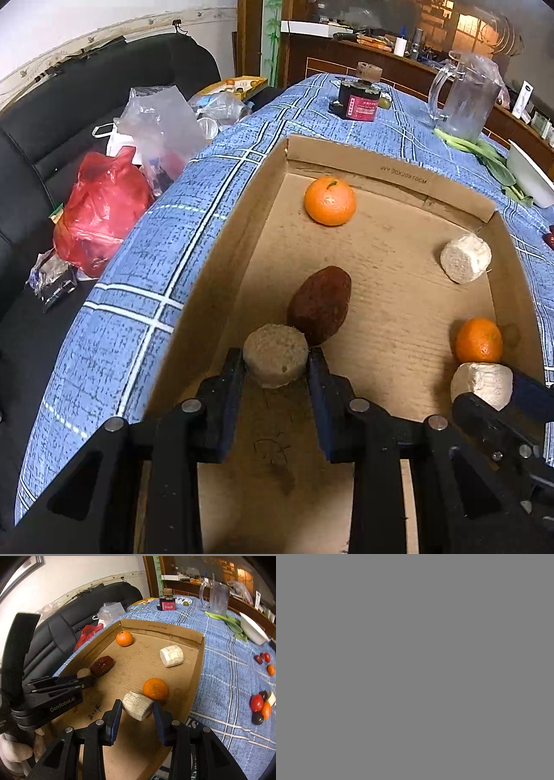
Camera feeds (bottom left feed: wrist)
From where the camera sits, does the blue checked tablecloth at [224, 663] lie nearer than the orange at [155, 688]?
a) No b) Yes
a
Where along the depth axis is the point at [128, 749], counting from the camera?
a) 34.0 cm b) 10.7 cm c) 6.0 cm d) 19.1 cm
b
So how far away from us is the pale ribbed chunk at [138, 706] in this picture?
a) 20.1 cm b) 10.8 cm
b
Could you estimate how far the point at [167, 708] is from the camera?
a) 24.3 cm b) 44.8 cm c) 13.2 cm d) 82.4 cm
c
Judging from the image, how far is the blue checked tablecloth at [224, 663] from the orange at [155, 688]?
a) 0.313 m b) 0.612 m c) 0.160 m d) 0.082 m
c
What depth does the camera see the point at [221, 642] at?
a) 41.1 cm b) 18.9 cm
b
